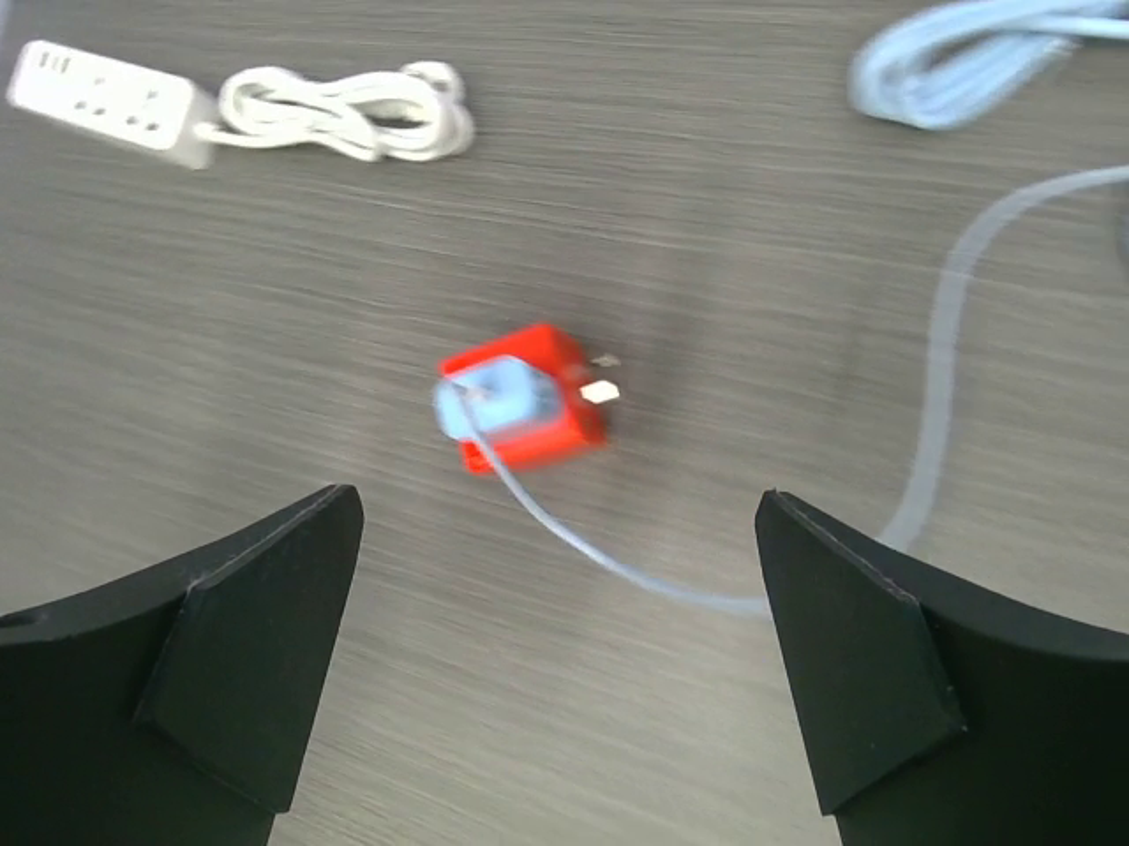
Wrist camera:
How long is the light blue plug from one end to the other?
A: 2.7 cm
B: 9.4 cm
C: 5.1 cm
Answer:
C
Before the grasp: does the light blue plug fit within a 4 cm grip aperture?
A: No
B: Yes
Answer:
B
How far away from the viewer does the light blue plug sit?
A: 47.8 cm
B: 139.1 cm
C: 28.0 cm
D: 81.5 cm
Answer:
C
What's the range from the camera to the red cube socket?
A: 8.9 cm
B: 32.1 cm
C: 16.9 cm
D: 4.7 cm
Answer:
B
